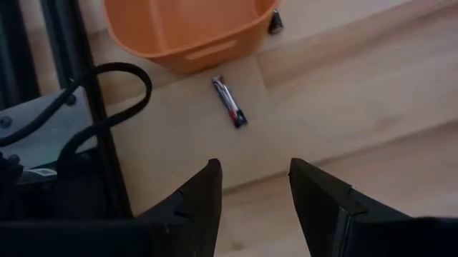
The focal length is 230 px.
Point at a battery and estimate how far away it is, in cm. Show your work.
Pixel: (229, 102)
Edges: (216, 76), (242, 125)
Apparent size = sqrt((242 - 216)^2 + (125 - 76)^2) = 55 px
Actual size: about 4.4 cm
Depth = focal length * actual size / apparent size = 230 * 4.4 / 55 = 18.4 cm
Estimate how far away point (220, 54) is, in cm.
15.8
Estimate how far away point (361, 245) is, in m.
0.054
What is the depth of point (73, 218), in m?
0.129
